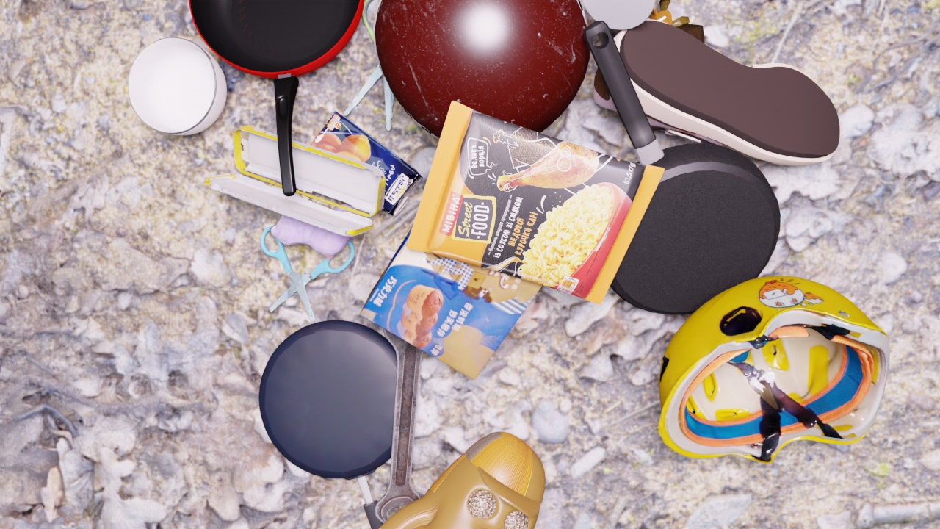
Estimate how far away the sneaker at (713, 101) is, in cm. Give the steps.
Opposite edges: (613, 40), (839, 121)
Real size across the line of sight ≈ 27.2 cm
Apparent size = √((839 − 613)² + (121 − 40)²) = 240 px
Focal length ≈ 670 px
Depth = focal length × real size / apparent size = 670 × 27.2 / 240 = 75.9 cm
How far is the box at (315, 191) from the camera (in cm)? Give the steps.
Opposite edges: (232, 155), (381, 205)
Real size across the line of sight ≈ 18.4 cm
Apparent size = √((381 − 232)² + (205 − 155)²) = 157 px
Depth = focal length × real size / apparent size = 670 × 18.4 / 157 = 78.5 cm
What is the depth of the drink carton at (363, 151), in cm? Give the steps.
Opposite edges: (318, 132), (405, 199)
Real size across the line of sight ≈ 13.4 cm
Apparent size = √((405 − 318)² + (199 − 132)²) = 110 px
Depth = focal length × real size / apparent size = 670 × 13.4 / 110 = 81.6 cm
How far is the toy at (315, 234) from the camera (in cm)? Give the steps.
Opposite edges: (273, 226), (343, 249)
Real size across the line of sight ≈ 9.0 cm
Apparent size = √((343 − 273)² + (249 − 226)²) = 74 px
Depth = focal length × real size / apparent size = 670 × 9.0 / 74 = 81.5 cm
